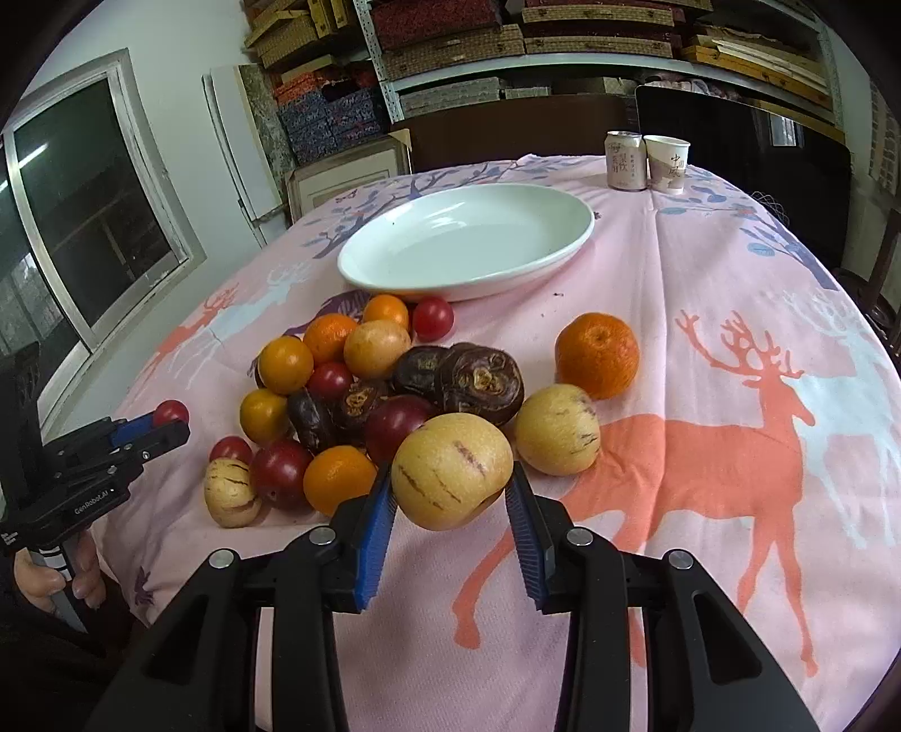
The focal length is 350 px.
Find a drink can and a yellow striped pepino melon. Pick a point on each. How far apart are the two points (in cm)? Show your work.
Drink can: at (625, 161), depth ≈ 38.0 cm
Yellow striped pepino melon: at (451, 471), depth ≈ 9.3 cm
Offset across the image ≈ 42.7 cm
Depth offset = 38.0 − 9.3 = 28.7 cm
Straight-line distance = √(offset across the image² + depth offset²) = √(42.7² + 28.7²) = 51.4 cm
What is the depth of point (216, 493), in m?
0.147
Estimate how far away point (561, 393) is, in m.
0.147
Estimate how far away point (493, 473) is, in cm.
9.7
